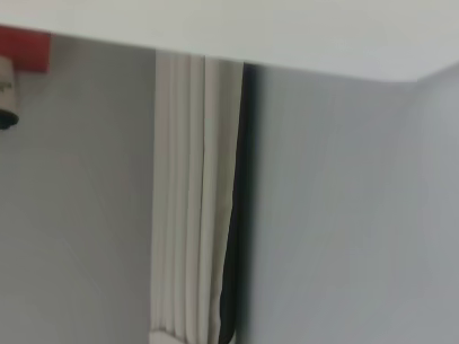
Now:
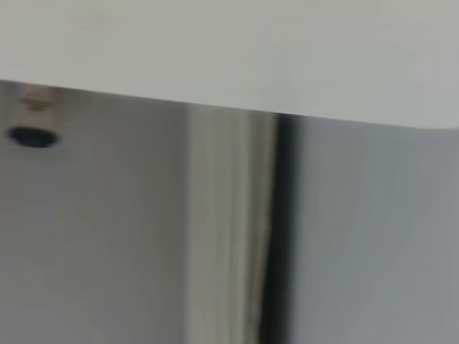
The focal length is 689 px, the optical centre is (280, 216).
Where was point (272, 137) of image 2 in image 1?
[234, 113]
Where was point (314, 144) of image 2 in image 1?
[276, 117]
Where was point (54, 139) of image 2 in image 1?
[13, 120]
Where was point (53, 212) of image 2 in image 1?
[12, 193]
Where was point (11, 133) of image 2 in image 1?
out of view
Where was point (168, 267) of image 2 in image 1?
[130, 248]
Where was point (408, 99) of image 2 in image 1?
[374, 43]
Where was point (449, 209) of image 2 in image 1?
[409, 158]
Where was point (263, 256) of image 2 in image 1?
[226, 230]
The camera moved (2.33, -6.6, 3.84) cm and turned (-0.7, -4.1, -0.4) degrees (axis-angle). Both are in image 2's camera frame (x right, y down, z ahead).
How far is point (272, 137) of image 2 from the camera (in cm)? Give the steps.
Same point in image 1: (234, 113)
Lens distortion: small
Corrected for the turn = (234, 113) rotated by (0.7, 4.1, 0.4) degrees = (284, 104)
Disparity in y = 104 - 137 = -33 px
Pixels from centre = 104 - 216 = -112 px
Depth = (focal length · move down - pixels from centre · move ahead) / disparity = (689 · (-6.6) - (-112) · 3.84) / (-33) = (-4547.4 - (-430.08)) / (-33) = -4117.32 / (-33) = 124.8 cm
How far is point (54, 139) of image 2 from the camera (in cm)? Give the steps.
Same point in image 1: (13, 120)
Lens distortion: small
Corrected for the turn = (13, 120) rotated by (0.7, 4.1, 0.4) degrees = (69, 112)
Disparity in y = 112 - 139 = -27 px
Pixels from centre = 112 - 216 = -104 px
Depth = (focal length · move down - pixels from centre · move ahead) / disparity = (689 · (-6.6) - (-104) · 3.84) / (-27) = (-4547.4 - (-399.36)) / (-27) = -4148.04 / (-27) = 153.6 cm
